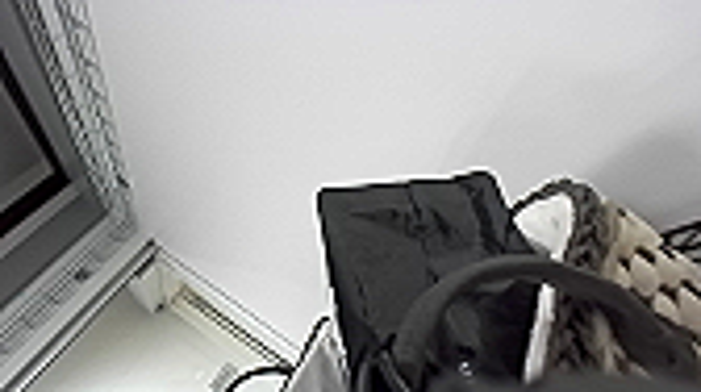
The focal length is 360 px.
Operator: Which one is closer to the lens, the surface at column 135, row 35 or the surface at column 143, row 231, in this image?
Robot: the surface at column 135, row 35
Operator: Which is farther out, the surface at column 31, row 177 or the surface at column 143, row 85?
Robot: the surface at column 31, row 177
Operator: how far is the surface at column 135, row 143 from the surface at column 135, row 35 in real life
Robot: about 0.38 meters
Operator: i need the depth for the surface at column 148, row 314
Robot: about 2.53 meters
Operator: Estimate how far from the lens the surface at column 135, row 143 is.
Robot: about 0.92 meters
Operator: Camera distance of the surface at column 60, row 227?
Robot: about 1.36 meters
